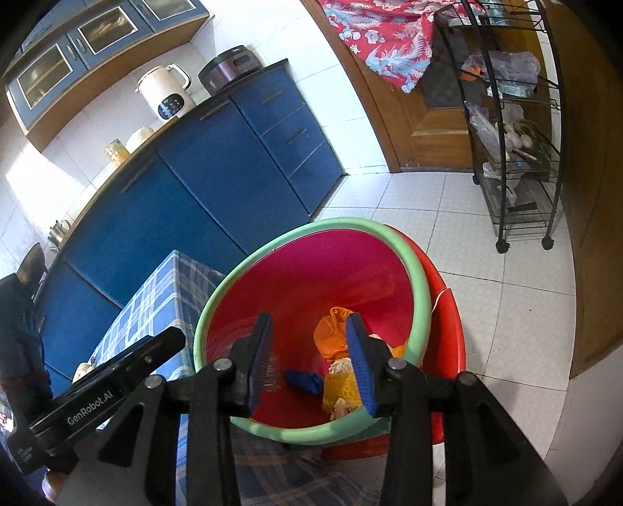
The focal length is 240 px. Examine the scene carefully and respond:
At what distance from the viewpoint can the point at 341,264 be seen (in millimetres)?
323

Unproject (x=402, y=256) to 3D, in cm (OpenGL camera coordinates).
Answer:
(8.4, 0.1, -20.4)

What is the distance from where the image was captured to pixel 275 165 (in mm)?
1010

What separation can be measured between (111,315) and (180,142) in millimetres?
643

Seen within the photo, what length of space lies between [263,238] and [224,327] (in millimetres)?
774

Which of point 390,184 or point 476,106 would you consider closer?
point 476,106

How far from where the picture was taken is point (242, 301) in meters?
0.31

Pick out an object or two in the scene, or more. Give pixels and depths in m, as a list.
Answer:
- blue scrap (304, 380): 0.350 m

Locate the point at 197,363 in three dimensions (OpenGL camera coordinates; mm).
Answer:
(-116, -109, -210)

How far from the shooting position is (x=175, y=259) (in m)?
0.43

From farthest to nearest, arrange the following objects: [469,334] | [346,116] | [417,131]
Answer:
[346,116] → [417,131] → [469,334]

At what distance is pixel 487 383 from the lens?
16.93 inches

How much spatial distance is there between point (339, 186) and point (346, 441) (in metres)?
1.27

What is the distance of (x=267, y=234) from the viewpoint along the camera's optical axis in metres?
1.04

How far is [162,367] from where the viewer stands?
9.03 inches

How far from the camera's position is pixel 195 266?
19.12 inches

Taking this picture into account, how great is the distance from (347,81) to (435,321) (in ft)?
3.65
